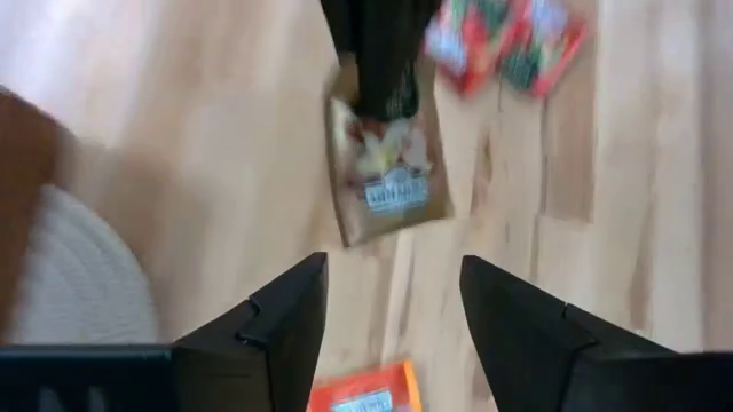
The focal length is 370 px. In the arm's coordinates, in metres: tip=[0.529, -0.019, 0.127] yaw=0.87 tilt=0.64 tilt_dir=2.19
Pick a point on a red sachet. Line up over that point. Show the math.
Red sachet: at (378, 390)
Spot straight below the gripper: (354, 291)
Error right in the picture ≈ 0.014 m
Error up in the picture ≈ -0.052 m
Picture right, in the arm's axes = (cos(yaw), sin(yaw)) = (cos(0.87), sin(0.87)) = (0.645, 0.764)
Picture up, in the arm's axes = (-sin(yaw), cos(yaw)) = (-0.764, 0.645)
Move = error right × picture right + error up × picture up = 0.014 × (0.645, 0.764) + (-0.052) × (-0.764, 0.645) = (0.049, -0.023) m
Target = tip + move = (0.529, -0.019) + (0.049, -0.023) = (0.578, -0.042) m
Distance to move = √(0.049² + (-0.023)²) = 0.054 m
Already lined up (within 0.02 m)? 0.054 ≥ 0.02, so no
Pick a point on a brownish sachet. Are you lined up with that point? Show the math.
Brownish sachet: at (385, 156)
Spot straight below the gripper: (354, 291)
Error right in the picture ≈ 0.002 m
Error up in the picture ≈ 0.052 m
Picture right, in the arm's axes = (cos(yaw), sin(yaw)) = (cos(0.87), sin(0.87)) = (0.645, 0.764)
Picture up, in the arm's axes = (-sin(yaw), cos(yaw)) = (-0.764, 0.645)
Move = error right × picture right + error up × picture up = 0.002 × (0.645, 0.764) + 0.052 × (-0.764, 0.645) = (-0.038, 0.035) m
Target = tip + move = (0.529, -0.019) + (-0.038, 0.035) = (0.491, 0.016) m
Distance to move = √((-0.038)² + 0.035²) = 0.052 m
Lined up (within 0.02 m)? 0.052 ≥ 0.02, so no
